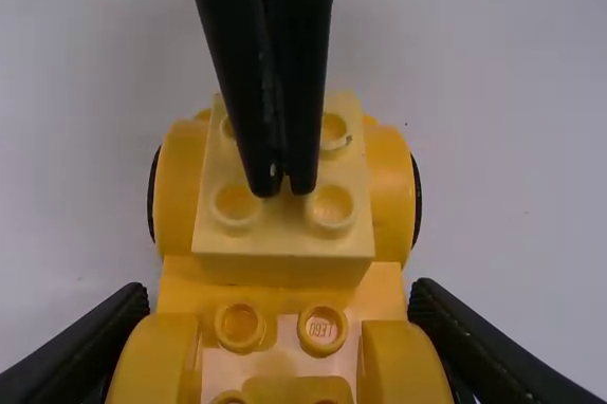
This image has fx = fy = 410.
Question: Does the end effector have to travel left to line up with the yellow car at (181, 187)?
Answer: Yes.

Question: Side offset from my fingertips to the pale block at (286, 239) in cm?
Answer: 0.1 cm to the right.

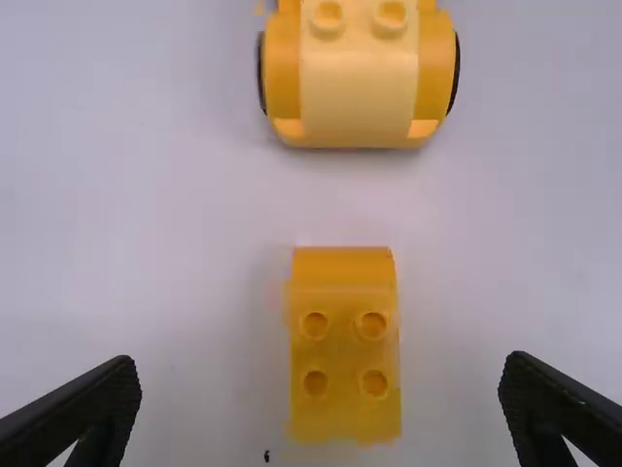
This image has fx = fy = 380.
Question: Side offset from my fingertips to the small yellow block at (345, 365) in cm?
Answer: 0.7 cm to the right.

